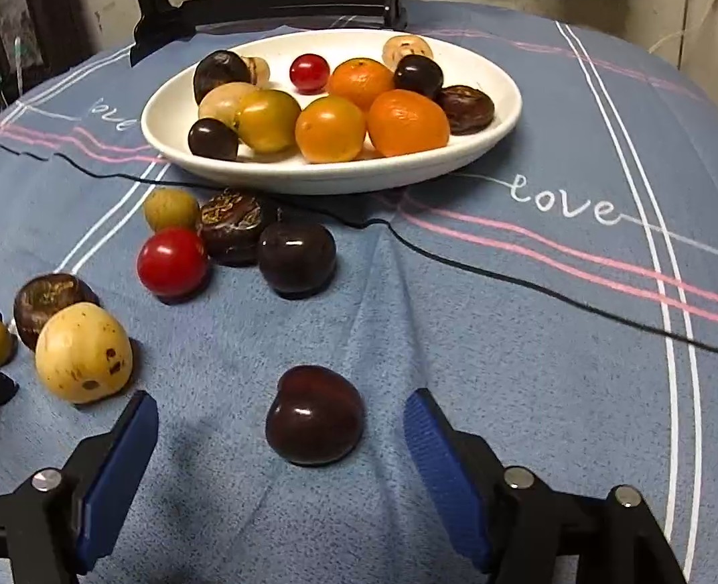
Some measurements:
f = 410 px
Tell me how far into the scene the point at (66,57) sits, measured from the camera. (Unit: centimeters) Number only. 110.3
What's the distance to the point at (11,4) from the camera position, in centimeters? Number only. 87.1
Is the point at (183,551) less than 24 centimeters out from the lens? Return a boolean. true
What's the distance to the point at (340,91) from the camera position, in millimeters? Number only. 236
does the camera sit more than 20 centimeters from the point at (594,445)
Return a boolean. false
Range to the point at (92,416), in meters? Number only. 0.128
